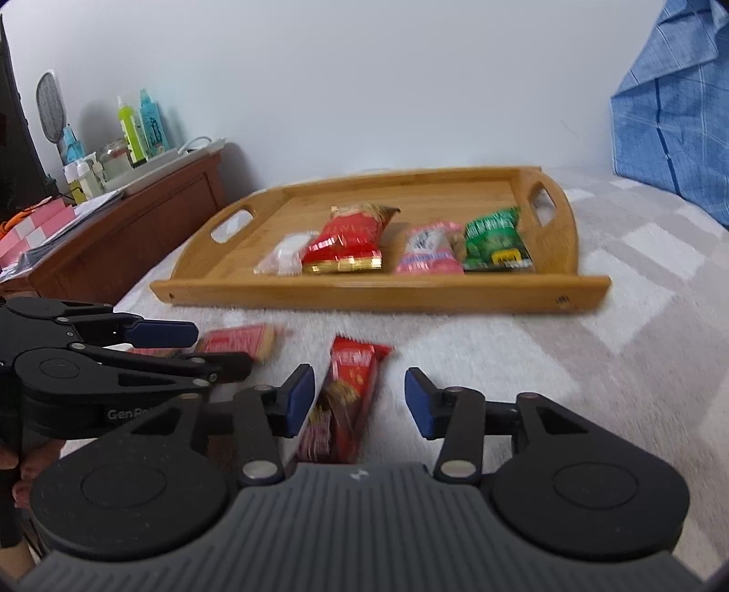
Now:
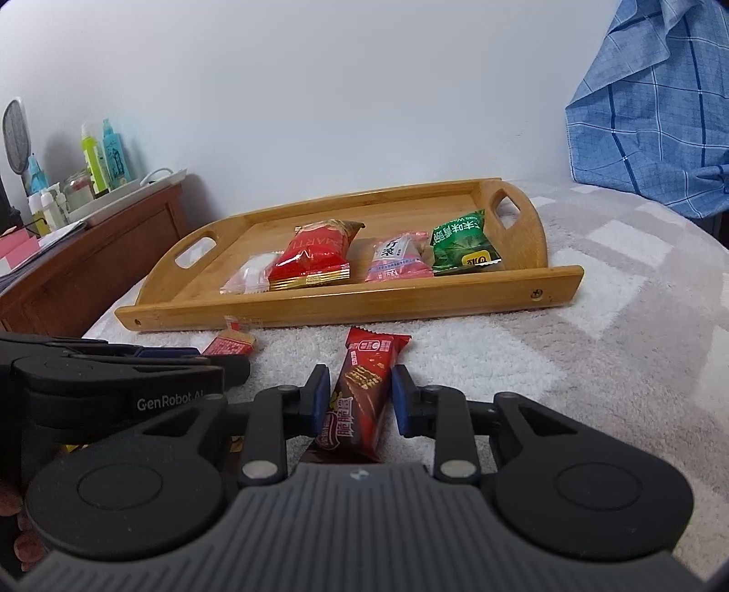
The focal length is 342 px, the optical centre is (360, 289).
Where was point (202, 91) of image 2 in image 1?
[241, 62]
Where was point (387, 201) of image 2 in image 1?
[426, 183]
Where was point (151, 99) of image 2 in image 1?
[188, 69]
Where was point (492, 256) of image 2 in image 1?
[523, 256]
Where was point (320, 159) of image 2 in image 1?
[361, 133]
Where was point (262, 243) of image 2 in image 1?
[299, 221]
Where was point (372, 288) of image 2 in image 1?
[401, 282]
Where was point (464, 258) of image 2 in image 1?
[494, 256]
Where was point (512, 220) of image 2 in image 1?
[548, 215]
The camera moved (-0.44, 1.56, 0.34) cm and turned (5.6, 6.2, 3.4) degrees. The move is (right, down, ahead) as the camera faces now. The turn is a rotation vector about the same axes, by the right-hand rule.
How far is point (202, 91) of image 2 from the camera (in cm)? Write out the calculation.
In image 1: (241, 62)
Lens distortion: too large to triangulate
Depth ≈ 58.3 cm
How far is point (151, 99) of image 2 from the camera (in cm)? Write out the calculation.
In image 1: (188, 69)
Lens distortion: too large to triangulate
Depth ≈ 59.7 cm
